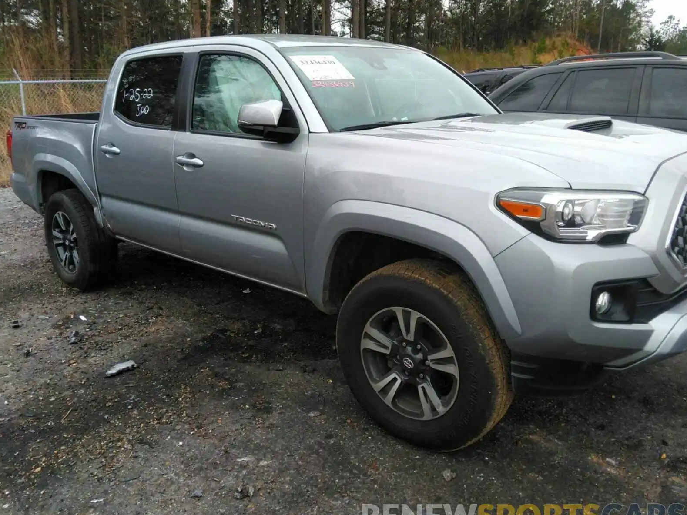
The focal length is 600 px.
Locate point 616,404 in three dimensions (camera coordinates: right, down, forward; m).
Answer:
(1.41, 0.76, 3.05)

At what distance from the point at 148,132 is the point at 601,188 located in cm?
293

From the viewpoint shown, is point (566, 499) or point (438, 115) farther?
point (438, 115)

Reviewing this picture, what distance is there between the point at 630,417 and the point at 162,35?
111ft

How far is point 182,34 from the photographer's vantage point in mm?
31353

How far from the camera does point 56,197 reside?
4885 millimetres

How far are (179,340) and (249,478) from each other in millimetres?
1630

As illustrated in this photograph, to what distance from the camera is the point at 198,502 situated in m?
2.46

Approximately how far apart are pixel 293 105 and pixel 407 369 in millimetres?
1463

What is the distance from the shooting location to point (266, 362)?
12.0 feet

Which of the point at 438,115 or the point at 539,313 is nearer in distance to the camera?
the point at 539,313

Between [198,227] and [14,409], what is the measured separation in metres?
1.35

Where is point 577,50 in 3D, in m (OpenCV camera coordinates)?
(15.94, -14.08, 39.78)

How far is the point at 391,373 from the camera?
8.95 ft

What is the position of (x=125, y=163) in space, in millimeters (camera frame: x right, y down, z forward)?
(-1488, -642, 4164)

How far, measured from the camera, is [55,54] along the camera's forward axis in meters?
15.9

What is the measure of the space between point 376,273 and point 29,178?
151 inches

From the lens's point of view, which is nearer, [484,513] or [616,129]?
[484,513]

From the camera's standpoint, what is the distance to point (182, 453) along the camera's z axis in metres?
2.79

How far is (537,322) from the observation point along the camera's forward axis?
217 cm

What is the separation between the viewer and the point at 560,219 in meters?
2.15

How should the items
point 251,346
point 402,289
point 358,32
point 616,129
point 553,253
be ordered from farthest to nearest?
point 358,32
point 251,346
point 616,129
point 402,289
point 553,253

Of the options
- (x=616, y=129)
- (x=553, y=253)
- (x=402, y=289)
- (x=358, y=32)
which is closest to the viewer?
(x=553, y=253)
